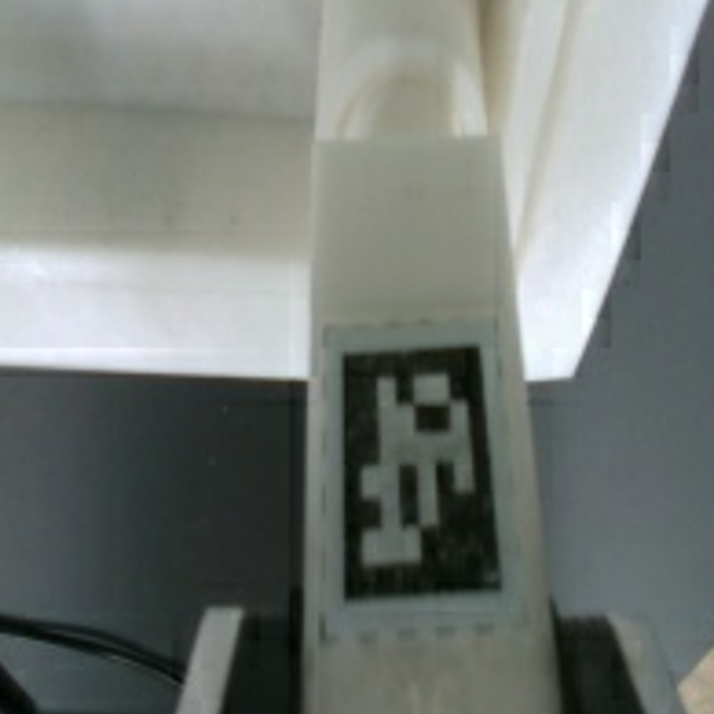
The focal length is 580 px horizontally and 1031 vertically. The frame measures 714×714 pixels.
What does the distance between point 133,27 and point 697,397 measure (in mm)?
190

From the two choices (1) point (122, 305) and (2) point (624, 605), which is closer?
(1) point (122, 305)

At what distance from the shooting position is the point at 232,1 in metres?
0.125

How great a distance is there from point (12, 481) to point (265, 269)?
0.549 ft

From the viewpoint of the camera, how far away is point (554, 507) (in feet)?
0.792

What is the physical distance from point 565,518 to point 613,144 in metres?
0.157

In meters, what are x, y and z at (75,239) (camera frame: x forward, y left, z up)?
(0.127, 0.060, 0.014)

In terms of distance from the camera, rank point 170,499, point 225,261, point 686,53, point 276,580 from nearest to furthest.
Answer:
1. point 686,53
2. point 225,261
3. point 170,499
4. point 276,580

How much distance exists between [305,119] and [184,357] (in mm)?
44

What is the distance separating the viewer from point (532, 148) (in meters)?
0.109

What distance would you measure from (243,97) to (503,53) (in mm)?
61

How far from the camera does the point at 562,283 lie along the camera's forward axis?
127mm

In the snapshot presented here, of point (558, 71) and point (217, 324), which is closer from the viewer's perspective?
point (558, 71)

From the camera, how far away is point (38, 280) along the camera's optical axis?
0.431ft

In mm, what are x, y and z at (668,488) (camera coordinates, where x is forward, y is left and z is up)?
(232, -127, -30)

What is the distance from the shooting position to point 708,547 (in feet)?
0.849

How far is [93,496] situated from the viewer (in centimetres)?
24.4

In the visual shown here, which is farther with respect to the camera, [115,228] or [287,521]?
[287,521]

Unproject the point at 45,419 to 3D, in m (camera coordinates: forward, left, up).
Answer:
(0.216, 0.113, -0.013)

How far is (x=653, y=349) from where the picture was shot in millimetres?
187

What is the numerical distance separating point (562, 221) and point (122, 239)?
0.306ft

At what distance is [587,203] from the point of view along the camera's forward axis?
115mm

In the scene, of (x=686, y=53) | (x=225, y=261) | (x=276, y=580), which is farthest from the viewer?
(x=276, y=580)
